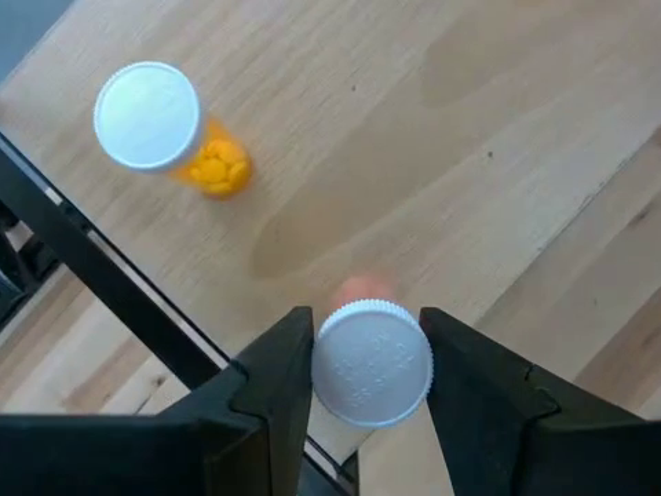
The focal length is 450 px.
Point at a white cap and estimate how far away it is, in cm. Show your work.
Location: (369, 361)
Edge pixels: (372, 301), (372, 427)
Apparent span = 427 - 301 = 126 px
Real span ≈ 2.6 cm
Distance = focal length * real span / apparent span = 450 * 2.6 / 126 = 9.3 cm
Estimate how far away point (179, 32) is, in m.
0.17
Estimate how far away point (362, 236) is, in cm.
16.2
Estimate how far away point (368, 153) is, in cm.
16.1
